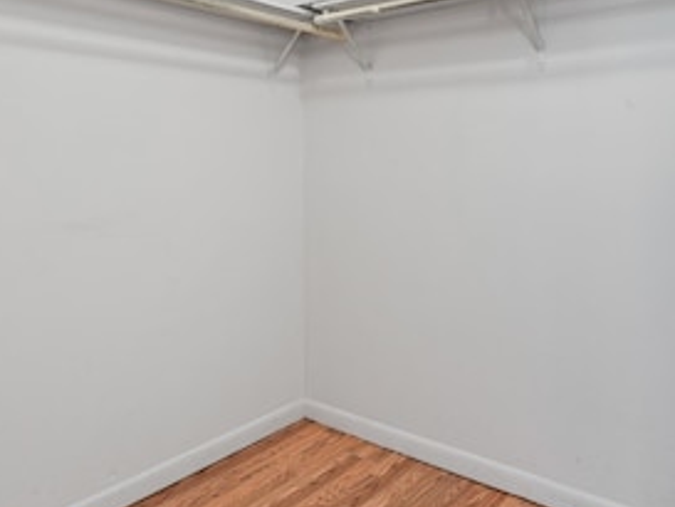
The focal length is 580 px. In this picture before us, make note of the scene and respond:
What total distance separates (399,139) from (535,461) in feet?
4.35

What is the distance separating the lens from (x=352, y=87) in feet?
8.34

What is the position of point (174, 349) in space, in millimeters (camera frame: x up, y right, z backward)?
(-335, -597, -2463)

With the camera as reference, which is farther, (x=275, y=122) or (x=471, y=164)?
(x=275, y=122)

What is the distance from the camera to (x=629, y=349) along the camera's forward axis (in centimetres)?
189

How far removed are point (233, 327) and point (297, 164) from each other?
0.78 metres

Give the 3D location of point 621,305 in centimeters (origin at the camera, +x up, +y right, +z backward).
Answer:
(-16, 95, -188)

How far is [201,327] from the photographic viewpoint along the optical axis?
2.54 m

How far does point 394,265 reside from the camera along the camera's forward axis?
2.52m

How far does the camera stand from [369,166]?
99.9 inches

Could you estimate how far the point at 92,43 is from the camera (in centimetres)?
207

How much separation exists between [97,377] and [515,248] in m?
1.54

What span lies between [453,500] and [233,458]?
3.07 feet

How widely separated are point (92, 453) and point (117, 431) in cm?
9

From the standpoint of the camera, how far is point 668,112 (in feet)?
5.49

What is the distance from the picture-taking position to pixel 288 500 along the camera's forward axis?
2.34 m

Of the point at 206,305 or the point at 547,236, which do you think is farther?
the point at 206,305

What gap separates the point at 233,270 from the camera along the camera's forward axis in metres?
2.61

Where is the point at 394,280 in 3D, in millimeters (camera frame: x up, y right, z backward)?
(-92, 264, -2532)

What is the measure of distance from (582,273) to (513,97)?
0.68 m

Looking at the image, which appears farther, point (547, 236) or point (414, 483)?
point (414, 483)
